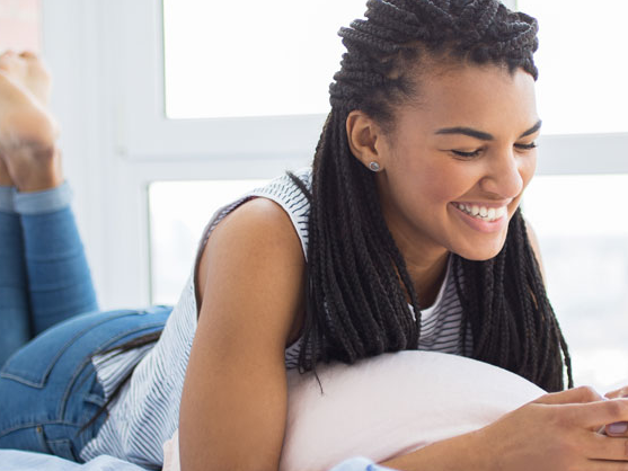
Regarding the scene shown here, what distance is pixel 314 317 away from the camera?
3.68ft

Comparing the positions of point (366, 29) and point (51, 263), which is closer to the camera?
point (366, 29)

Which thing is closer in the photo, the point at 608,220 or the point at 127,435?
the point at 127,435

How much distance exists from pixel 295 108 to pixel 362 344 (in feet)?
4.26

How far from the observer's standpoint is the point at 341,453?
3.28 ft

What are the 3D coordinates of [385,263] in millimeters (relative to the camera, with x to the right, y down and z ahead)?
(92, 36, 1185)

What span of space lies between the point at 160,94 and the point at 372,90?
1352 mm

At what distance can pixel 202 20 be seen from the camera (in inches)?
94.7

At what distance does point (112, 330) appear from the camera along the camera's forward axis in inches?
62.4

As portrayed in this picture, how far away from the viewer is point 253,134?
7.52ft

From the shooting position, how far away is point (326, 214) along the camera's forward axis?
118 cm

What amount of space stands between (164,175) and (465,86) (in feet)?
4.67

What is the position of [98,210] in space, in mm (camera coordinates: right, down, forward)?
(-564, -66, 2451)

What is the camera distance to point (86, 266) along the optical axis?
1911 millimetres

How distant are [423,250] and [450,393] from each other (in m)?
0.29

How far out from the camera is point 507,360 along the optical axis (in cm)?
130

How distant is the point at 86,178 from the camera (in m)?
2.45

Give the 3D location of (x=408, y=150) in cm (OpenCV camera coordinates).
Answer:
(12, -11, 113)

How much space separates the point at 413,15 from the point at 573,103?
1.06m

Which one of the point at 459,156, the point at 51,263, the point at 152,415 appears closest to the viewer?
the point at 459,156

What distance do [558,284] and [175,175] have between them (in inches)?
39.5

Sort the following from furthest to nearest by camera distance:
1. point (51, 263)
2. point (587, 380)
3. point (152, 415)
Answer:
point (587, 380) > point (51, 263) > point (152, 415)

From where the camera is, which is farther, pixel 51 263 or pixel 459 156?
pixel 51 263
